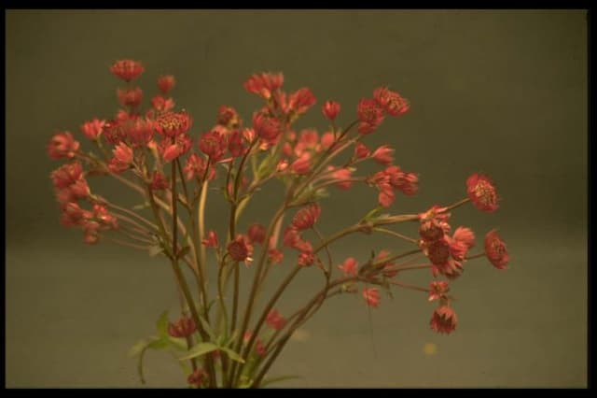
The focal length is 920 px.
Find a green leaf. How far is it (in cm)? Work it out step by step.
Position in the image: (279, 379)
Edges: (261, 383), (303, 377)
Apparent size = √((303 − 261)² + (383 − 377)²) = 42 px
Real size ≈ 3.3 cm
Distance = focal length × real size / apparent size = 920 × 3.3 / 42 = 72.3 cm
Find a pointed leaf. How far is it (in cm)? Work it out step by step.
Position in the image: (199, 350)
Edges: (178, 359), (215, 345)
Apparent size = √((215 − 178)² + (359 − 345)²) = 40 px
Real size ≈ 2.7 cm
Distance = focal length × real size / apparent size = 920 × 2.7 / 40 = 62.1 cm
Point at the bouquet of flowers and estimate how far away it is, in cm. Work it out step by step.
Position in the image: (263, 243)
Edges: (50, 176), (506, 258)
Apparent size = √((506 − 50)² + (258 − 176)²) = 463 px
Real size ≈ 32.6 cm
Distance = focal length × real size / apparent size = 920 × 32.6 / 463 = 64.8 cm
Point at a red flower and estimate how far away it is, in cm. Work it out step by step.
Position in the image: (496, 250)
Edges: (490, 231), (503, 268)
Apparent size = √((503 − 490)² + (268 − 231)²) = 39 px
Real size ≈ 2.5 cm
Distance = focal length × real size / apparent size = 920 × 2.5 / 39 = 59.0 cm
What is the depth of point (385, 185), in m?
0.620
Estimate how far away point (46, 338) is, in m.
0.911
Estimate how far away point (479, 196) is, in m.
0.584
